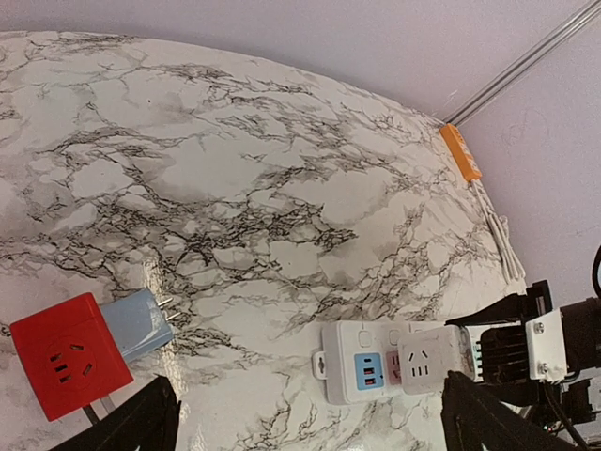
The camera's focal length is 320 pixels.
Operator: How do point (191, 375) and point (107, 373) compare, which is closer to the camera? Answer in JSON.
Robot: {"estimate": "point (107, 373)"}
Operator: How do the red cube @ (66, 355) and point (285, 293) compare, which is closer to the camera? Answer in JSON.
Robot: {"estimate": "red cube @ (66, 355)"}
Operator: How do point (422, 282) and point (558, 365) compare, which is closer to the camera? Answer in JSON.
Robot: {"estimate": "point (558, 365)"}
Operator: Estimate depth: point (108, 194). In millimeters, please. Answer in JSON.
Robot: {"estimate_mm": 241}
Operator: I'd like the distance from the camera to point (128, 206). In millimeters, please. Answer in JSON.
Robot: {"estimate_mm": 248}
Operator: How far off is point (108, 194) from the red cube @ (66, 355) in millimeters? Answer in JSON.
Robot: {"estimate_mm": 155}
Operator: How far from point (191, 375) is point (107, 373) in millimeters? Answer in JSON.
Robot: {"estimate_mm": 86}
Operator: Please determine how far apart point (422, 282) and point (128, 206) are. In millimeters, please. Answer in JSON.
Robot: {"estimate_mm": 373}
